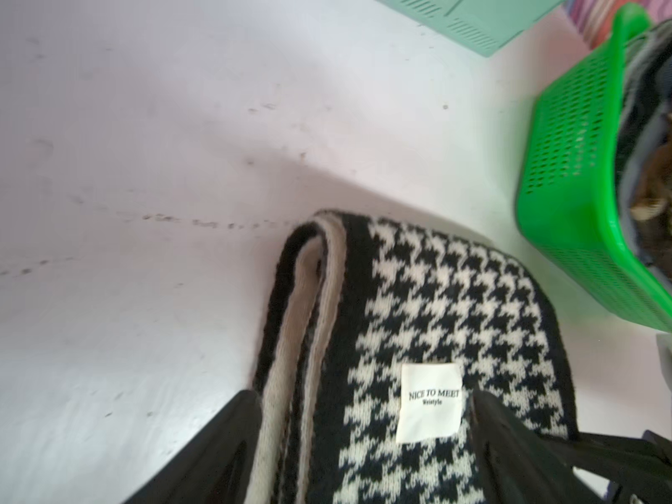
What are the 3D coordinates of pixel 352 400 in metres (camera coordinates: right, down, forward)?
(0.010, 0.081, 0.165)

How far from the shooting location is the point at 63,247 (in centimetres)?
14.3

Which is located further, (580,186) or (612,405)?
(612,405)

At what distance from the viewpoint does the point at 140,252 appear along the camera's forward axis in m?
0.15

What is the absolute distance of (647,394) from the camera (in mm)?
432

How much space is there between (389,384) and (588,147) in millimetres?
253

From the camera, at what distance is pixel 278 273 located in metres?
0.18

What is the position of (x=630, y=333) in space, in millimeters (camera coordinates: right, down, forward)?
(481, 125, 416)

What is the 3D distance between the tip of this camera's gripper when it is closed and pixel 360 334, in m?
0.08

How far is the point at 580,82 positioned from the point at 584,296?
0.836ft

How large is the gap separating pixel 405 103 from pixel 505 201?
0.15 m

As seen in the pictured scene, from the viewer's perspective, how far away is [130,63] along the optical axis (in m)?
0.16

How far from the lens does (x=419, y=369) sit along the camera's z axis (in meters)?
0.18

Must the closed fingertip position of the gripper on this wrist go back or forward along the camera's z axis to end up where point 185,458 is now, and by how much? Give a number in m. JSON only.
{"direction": "back", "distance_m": 0.026}

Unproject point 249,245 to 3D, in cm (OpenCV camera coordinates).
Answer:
(-5.1, -0.4, 17.7)

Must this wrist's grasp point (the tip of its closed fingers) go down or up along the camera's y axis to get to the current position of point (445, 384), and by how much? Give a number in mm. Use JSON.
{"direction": "down", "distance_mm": 34}

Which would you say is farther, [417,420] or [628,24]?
[628,24]

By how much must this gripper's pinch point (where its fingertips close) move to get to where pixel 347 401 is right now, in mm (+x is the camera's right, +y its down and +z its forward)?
(-2, 31, 67)

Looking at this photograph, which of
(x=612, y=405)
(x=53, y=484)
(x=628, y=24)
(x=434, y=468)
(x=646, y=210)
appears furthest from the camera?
(x=612, y=405)

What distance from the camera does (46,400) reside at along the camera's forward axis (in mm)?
138

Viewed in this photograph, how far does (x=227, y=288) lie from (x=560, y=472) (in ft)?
0.53

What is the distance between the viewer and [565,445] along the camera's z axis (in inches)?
7.00

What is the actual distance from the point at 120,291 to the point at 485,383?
21.9 centimetres

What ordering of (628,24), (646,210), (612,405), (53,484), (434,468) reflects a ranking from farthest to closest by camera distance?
(612,405) → (628,24) → (646,210) → (434,468) → (53,484)

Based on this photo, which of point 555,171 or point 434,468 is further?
point 555,171

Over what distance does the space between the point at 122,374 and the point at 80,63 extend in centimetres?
14.4

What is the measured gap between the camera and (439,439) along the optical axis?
0.613ft
